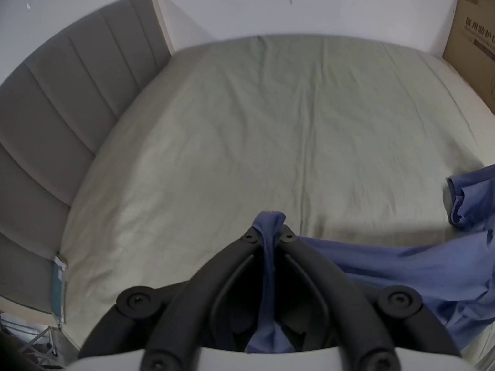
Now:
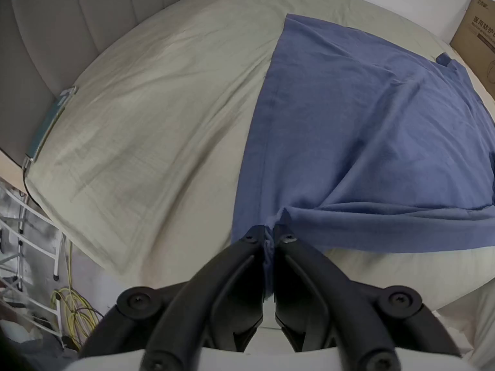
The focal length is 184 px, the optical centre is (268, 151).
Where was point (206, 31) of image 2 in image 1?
[147, 210]
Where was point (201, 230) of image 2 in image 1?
out of view
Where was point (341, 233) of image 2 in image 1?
out of view
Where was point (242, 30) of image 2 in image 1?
[180, 210]
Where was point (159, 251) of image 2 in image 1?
out of view
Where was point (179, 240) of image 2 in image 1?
out of view
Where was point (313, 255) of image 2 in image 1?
on the gripper
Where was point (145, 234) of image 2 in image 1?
out of view
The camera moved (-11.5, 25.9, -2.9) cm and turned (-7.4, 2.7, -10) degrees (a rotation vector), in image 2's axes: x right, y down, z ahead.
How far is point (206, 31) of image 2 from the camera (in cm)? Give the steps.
In image 1: (147, 210)
Lens distortion: too large to triangulate
Depth ≈ 29.1 cm
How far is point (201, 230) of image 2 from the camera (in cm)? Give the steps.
In image 1: out of view, so can't triangulate
Depth ≈ 12.2 cm
